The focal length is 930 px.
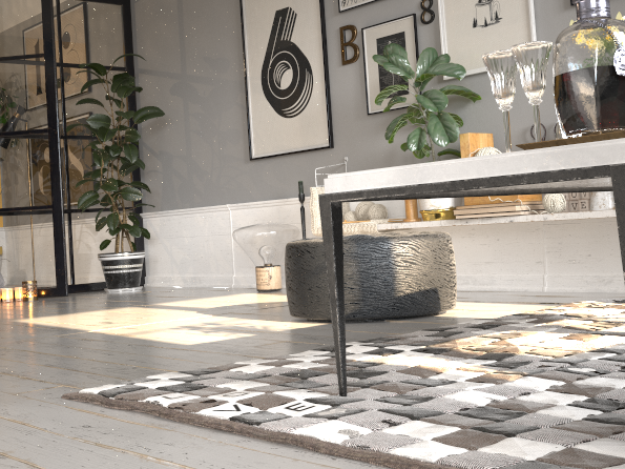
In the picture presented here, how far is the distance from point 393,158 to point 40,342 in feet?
8.42

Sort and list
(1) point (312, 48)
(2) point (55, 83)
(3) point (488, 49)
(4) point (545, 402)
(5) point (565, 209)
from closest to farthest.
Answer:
(4) point (545, 402)
(5) point (565, 209)
(3) point (488, 49)
(1) point (312, 48)
(2) point (55, 83)

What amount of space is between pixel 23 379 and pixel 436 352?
3.96ft

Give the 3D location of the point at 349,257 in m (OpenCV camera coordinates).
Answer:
(0.14, 0.09, 3.74)

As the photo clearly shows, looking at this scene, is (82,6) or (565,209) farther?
(82,6)

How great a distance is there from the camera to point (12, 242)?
6.61 meters

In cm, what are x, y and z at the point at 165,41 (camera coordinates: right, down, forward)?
(-116, -152, 719)

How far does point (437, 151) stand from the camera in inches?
208

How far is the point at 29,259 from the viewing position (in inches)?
260

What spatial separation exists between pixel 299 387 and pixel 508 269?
3.00m

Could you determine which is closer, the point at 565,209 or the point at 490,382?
the point at 490,382

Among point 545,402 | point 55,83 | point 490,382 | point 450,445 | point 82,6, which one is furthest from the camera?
point 82,6

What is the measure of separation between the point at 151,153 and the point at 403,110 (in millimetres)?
2680

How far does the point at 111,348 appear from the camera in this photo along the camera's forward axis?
132 inches

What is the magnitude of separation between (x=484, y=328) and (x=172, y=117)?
4.50m

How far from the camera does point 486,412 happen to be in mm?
1859

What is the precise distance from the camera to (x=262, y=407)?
197 cm

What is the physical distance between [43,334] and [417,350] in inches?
75.9

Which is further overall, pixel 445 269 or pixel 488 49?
pixel 488 49

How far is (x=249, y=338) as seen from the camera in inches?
137

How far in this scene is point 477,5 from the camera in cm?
501

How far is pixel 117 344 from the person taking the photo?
11.4 feet

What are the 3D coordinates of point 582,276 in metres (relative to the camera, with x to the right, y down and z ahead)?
(1.31, 0.20, 4.67)
